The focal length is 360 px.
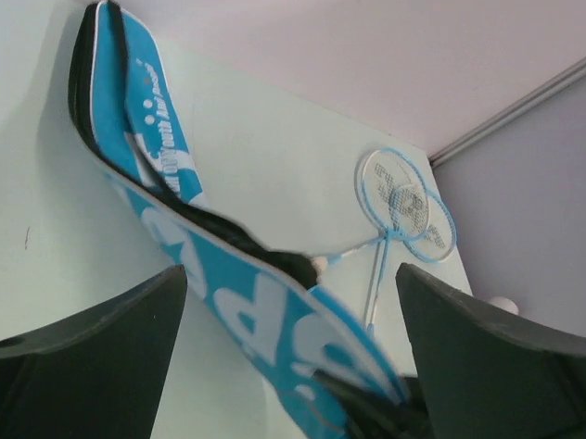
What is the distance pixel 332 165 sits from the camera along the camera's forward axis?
0.73m

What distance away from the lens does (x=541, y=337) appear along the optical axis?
74 mm

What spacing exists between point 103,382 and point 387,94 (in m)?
0.81

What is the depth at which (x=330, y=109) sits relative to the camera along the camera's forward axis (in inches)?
31.73

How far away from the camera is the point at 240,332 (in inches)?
14.01

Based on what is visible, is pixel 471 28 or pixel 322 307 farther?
pixel 471 28

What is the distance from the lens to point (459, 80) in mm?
773

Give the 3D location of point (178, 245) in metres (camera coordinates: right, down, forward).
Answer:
(-0.109, 0.025, 0.346)

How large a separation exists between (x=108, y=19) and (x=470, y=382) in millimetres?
566

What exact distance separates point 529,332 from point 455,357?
0.074 feet

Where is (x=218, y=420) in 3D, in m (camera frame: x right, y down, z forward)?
(-0.086, 0.231, 0.412)

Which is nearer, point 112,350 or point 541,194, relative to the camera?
point 112,350

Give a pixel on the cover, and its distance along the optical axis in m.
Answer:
[246,293], 0.310 m

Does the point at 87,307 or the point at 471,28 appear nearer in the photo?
the point at 87,307

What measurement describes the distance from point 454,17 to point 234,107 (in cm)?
41.8

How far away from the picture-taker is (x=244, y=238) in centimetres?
28.8

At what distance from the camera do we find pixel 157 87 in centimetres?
49.4

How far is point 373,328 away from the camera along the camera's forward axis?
1.989 ft
